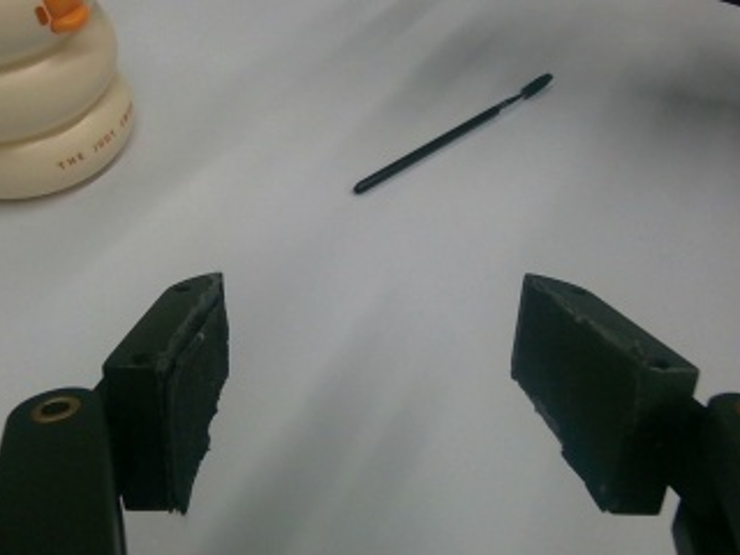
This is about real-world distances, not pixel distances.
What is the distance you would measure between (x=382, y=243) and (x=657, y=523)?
154mm

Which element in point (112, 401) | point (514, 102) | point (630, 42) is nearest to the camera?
point (112, 401)

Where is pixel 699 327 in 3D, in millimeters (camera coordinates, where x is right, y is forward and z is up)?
(153, 246, -23)

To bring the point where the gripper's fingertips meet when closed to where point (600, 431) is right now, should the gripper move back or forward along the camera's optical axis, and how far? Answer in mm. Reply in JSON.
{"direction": "back", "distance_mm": 35}

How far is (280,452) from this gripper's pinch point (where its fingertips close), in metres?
0.093

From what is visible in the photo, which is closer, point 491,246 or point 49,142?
point 49,142

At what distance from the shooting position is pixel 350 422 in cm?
19.2

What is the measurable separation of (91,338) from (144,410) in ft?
0.492

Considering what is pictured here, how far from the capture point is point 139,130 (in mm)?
262

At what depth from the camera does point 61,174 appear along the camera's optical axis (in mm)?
216

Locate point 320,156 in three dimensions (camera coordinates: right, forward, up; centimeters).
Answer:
(-2.7, 27.2, 6.6)

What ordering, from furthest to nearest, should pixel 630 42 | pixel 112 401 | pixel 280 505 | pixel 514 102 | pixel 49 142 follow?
1. pixel 630 42
2. pixel 514 102
3. pixel 49 142
4. pixel 280 505
5. pixel 112 401

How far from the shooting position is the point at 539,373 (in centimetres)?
9.4

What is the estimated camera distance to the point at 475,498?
0.184 metres

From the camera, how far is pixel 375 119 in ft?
0.972

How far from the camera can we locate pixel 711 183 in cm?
30.9

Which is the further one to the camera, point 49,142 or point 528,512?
point 49,142

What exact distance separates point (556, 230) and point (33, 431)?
253 mm

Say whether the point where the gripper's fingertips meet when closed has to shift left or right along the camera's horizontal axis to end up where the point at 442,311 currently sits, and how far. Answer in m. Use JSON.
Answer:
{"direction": "right", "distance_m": 0.032}

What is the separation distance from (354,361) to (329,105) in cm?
16.6

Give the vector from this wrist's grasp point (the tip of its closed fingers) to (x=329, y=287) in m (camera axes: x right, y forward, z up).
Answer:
(-0.018, 0.111, 0.003)

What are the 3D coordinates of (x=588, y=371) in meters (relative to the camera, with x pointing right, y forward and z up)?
(0.034, 0.082, -0.015)

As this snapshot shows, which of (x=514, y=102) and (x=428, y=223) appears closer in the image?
(x=428, y=223)

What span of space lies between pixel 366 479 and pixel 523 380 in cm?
10.2

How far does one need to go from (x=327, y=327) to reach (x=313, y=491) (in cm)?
6.6

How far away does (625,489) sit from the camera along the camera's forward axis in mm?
76

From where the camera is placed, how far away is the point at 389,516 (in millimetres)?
175
